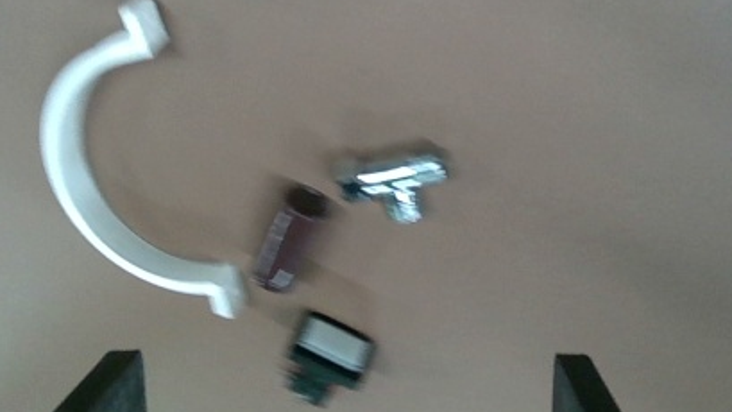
Input: Does a push to the left in the image carry the white cap seen at (330,351) toward or away from the white curved clip seen at (76,194)?
Output: toward
Input: If a hand at the photo's centre retreats from the white curved clip seen at (76,194), does it go right or left?
Output: right
Input: With y pointing up, when moving the mouse from the white curved clip seen at (76,194) to the white cap seen at (330,351), is the vertical offset positive or negative?
Output: negative
